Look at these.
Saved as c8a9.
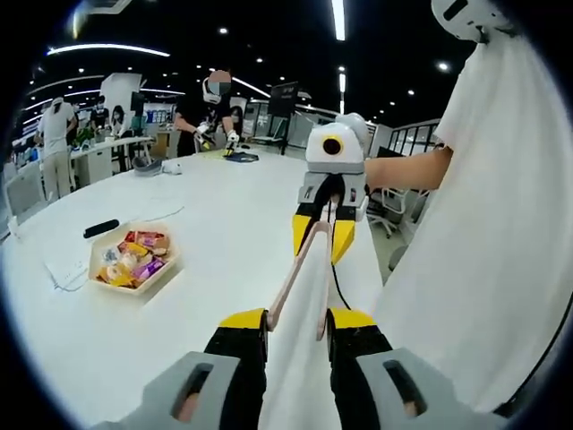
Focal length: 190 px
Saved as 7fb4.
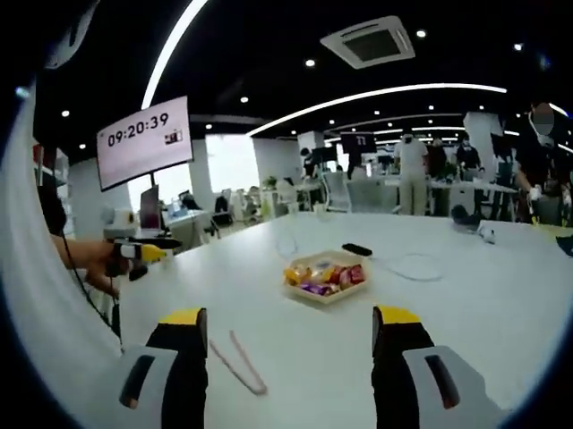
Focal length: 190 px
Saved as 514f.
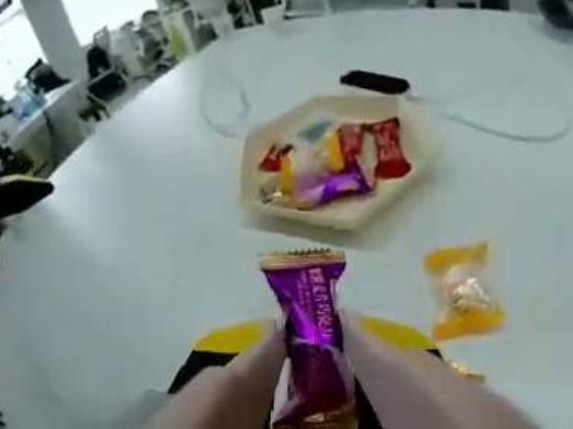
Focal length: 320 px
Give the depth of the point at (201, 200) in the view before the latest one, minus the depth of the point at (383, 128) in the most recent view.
4404 millimeters

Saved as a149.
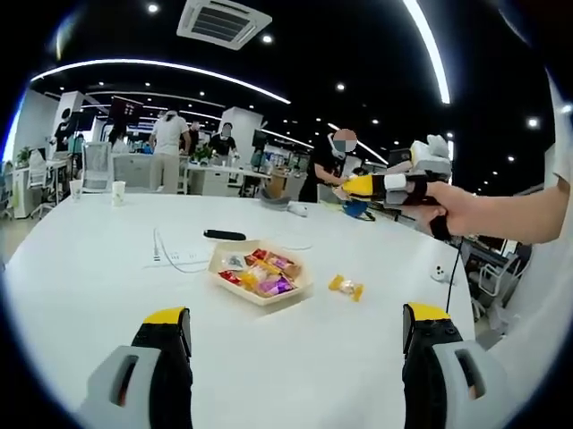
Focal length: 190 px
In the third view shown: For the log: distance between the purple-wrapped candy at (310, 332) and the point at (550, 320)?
186 millimeters

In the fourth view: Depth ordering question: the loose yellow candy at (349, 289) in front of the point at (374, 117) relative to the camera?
yes

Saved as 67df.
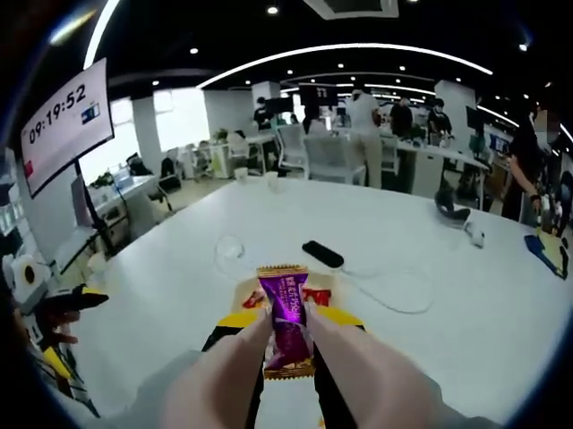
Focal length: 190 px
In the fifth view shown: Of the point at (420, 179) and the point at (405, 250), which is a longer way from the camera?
the point at (420, 179)

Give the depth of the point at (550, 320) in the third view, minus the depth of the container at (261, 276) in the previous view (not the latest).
-168 millimeters

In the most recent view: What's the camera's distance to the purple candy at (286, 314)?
112 millimeters

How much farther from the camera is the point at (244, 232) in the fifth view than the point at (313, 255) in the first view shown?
148 millimeters

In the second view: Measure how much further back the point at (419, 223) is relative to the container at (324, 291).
350 millimeters

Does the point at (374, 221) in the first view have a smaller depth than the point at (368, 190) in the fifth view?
no

